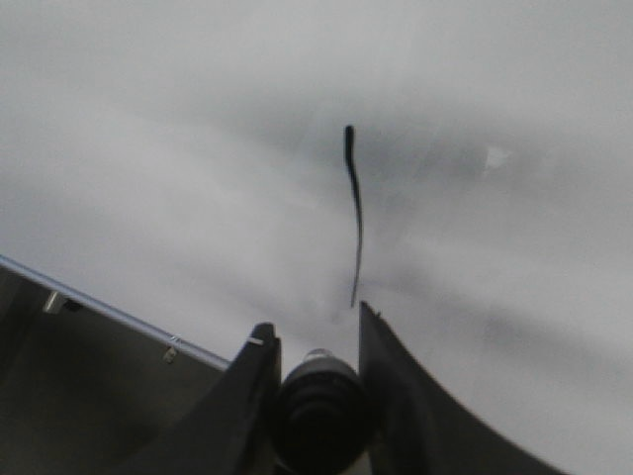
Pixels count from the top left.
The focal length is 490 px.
(1) Is the spot at (596, 118) in front of the spot at (301, 183), as seen from the camera?
Options: Yes | No
Solution: Yes
(2) Which one's further back, the spot at (540, 49) or the spot at (210, 434)?
Options: the spot at (540, 49) | the spot at (210, 434)
Solution: the spot at (540, 49)
(3) What's the distance to the spot at (509, 341) from the camera position?
Options: 0.19 m | 0.35 m
Solution: 0.19 m
(4) Kindly provide the distance between the spot at (509, 341) and the spot at (451, 146).
Options: 0.08 m | 0.05 m
Solution: 0.08 m
(5) Is the separation between the spot at (621, 236) and the camera under 0.2 m?
Options: Yes | No
Solution: Yes
(6) How far does the spot at (451, 146) lie from the point of view of this shot?
Options: 0.17 m | 0.09 m | 0.29 m
Solution: 0.17 m
